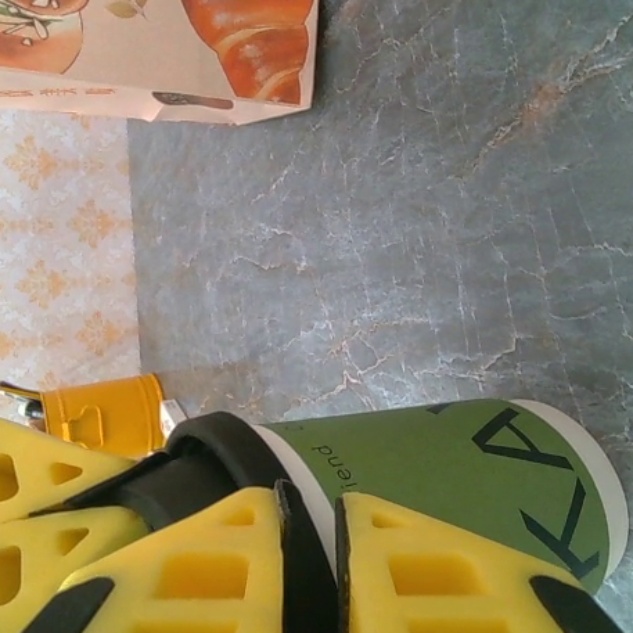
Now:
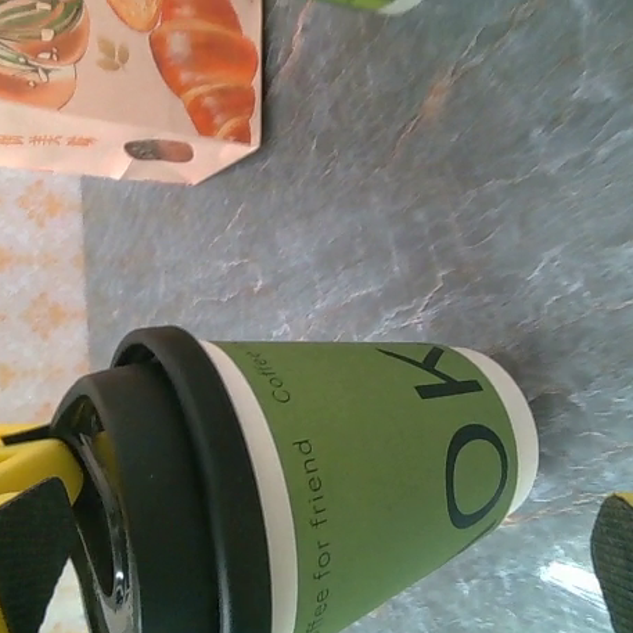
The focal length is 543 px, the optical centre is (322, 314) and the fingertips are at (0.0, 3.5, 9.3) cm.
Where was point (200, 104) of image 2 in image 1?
[238, 55]
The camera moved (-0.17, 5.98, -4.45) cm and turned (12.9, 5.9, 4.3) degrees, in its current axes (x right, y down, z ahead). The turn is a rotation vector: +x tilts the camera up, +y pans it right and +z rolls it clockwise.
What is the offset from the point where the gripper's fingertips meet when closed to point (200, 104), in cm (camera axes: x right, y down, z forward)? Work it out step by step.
Same point in image 1: (238, 55)
Lens distortion: small
Corrected for the turn = (238, 55) rotated by (-12.9, -5.9, -4.3) degrees = (174, 197)
Parallax in y = 197 - 104 = 93 px
Pixels from centre = 197 - 314 = -117 px
Depth = (focal length * move down - pixels from centre * move ahead) / parallax = (543 * 5.98 - (-117) * (-4.45)) / 93 = (3247.14 - 520.65) / 93 = 2726.49 / 93 = 29.3 cm
Right of the camera = (x - centre x) * depth / focal length = (200 - 322) * 29.3 / 543 = -6.6 cm
Down from the camera = (y - centre y) * depth / focal length = (104 - 314) * 29.3 / 543 = -11.3 cm
From the fingertips = (right, down, depth) - fingertips = (-6.6, -11.3, 29.3) - (0.0, 3.5, 9.3) = (-6.6, -14.8, 20.0) cm
Would closing now pinch that exact spot? no
